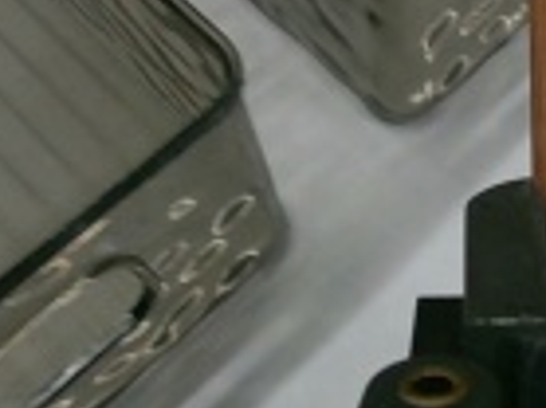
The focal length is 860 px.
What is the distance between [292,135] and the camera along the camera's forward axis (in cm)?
22.8

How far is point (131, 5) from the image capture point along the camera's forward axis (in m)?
0.180

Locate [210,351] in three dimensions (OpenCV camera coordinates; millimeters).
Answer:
(-13, 35, 211)

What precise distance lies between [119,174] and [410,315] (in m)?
0.081

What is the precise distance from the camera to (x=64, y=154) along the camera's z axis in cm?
23.3

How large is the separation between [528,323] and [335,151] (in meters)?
0.156

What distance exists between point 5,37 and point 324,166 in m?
0.092

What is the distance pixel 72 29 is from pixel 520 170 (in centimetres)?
12.5

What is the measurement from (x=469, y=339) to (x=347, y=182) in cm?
14.9

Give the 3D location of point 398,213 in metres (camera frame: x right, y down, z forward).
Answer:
(0.032, 0.003, 0.216)

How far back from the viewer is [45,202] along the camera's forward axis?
0.751 feet

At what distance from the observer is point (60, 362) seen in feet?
0.573

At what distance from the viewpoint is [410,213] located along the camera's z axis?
215 millimetres

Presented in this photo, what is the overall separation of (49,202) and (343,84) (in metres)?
0.078

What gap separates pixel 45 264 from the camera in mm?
142

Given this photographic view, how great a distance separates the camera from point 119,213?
14.6 cm

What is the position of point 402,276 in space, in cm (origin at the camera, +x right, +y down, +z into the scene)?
(3.2, 1.8, 21.0)

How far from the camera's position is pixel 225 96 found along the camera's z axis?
0.483ft
